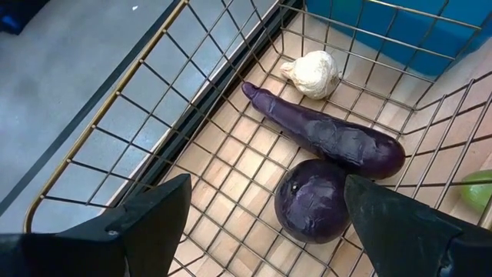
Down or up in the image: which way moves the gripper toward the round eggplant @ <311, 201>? down
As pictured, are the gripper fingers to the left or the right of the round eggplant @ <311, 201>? left
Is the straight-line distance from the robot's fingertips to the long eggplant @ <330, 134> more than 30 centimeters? no
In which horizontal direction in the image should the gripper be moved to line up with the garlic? right
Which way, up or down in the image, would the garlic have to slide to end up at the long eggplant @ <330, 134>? down
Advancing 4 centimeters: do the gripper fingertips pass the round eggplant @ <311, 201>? no
